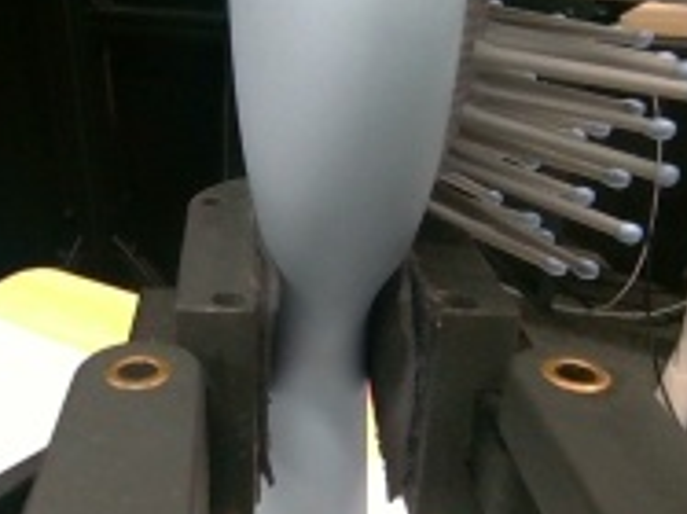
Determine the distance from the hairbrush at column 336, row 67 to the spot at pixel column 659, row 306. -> My estimate is 1.847 meters.
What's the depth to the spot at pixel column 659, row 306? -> 1.791 meters, roughly.
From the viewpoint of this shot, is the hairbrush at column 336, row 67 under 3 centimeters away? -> No
